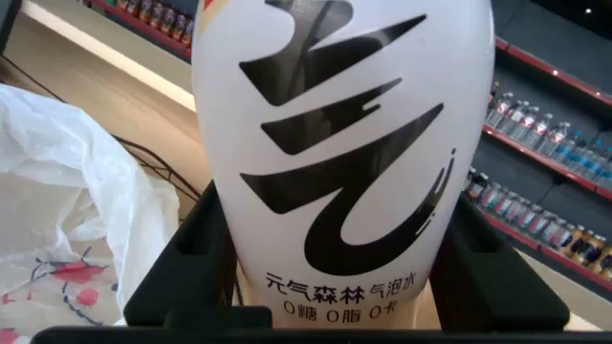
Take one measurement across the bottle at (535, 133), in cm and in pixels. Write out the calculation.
Real span ≈ 20.0 cm
Opposite edges: (525, 146), (551, 114)
Apparent span = √((551 − 525)² + (146 − 114)²) = 41 px
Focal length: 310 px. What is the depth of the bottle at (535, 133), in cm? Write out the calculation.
Distance = focal length × real span / apparent span = 310 × 20.0 / 41 = 151.2 cm
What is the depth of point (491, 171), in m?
1.735
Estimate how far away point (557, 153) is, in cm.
154.4
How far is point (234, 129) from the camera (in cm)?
6.3
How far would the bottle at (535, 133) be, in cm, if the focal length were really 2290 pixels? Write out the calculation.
Distance = focal length × real span / apparent span = 2290 × 20.0 / 41 = 1117.1 cm
